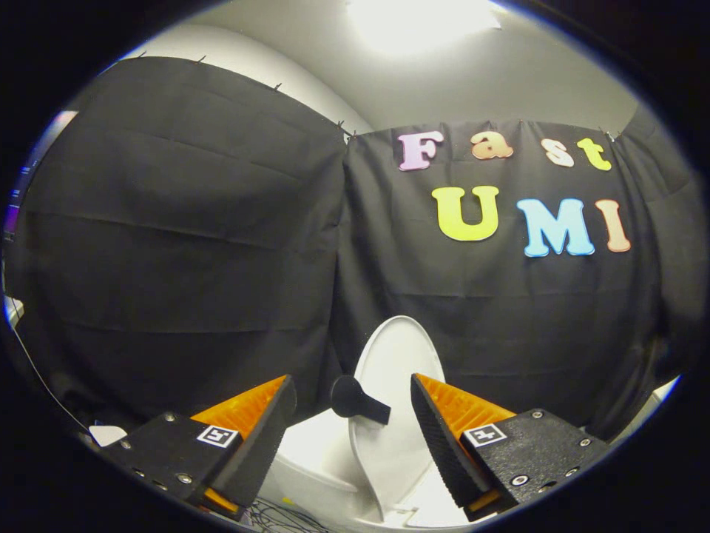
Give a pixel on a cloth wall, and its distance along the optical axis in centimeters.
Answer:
(183, 236), 68.3 centimeters

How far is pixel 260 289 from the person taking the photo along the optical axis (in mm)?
928

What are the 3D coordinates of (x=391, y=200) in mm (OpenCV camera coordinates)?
(190, -397, 1212)

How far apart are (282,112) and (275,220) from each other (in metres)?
0.715

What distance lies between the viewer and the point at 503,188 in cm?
97.3

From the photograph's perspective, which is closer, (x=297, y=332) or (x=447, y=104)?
(x=297, y=332)

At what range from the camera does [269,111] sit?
3.068 feet

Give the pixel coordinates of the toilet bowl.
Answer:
(316,459)

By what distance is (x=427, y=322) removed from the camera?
1033 millimetres

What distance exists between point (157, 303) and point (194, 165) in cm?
58.5

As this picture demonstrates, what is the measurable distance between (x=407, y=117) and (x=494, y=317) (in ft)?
7.531

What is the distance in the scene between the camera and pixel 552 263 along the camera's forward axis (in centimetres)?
82.5

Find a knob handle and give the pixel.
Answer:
[354,400]

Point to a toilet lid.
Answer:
(399,355)

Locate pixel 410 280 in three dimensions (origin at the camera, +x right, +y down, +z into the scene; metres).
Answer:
(0.255, 0.075, 1.100)

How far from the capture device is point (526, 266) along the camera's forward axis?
88.0 cm

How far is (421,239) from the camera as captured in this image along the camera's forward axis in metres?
1.110

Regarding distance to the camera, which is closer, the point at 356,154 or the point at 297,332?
the point at 297,332

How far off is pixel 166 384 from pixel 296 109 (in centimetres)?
162.7

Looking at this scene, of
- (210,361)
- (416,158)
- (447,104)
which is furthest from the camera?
(447,104)

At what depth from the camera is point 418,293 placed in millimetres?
1073
